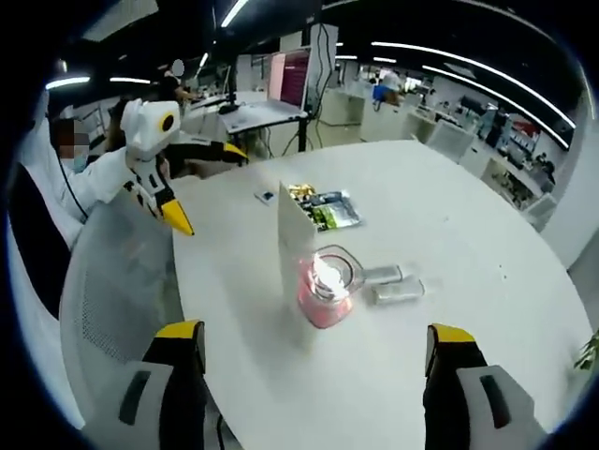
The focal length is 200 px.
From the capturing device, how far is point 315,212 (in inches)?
16.41

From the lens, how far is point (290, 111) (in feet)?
1.91

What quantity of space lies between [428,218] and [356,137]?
3.09 meters

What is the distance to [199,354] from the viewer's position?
0.243 feet

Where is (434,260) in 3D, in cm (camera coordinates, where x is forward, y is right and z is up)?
(34.2, 24.9, -5.2)

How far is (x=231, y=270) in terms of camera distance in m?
0.31

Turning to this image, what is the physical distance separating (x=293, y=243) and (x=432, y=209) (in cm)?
47.0

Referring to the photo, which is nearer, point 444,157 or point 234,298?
point 234,298

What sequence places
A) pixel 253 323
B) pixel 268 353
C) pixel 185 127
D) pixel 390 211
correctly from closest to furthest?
pixel 268 353
pixel 253 323
pixel 390 211
pixel 185 127

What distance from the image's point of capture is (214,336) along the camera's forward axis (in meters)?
0.23

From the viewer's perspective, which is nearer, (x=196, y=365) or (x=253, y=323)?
(x=196, y=365)

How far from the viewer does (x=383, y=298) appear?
259 millimetres

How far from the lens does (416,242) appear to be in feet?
1.23

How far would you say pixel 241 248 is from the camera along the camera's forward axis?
1.131 ft

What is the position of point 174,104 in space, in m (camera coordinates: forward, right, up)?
(0.169, -0.178, 0.170)

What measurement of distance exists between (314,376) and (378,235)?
284 millimetres

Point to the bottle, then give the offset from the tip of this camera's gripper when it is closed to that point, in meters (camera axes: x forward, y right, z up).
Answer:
(327, 290), offset (-0.011, -0.002, 0.022)

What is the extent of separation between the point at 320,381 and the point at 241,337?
120mm

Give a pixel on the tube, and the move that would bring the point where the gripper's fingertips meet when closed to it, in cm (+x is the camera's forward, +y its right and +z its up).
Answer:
(397, 292), offset (13.6, 11.5, -3.0)
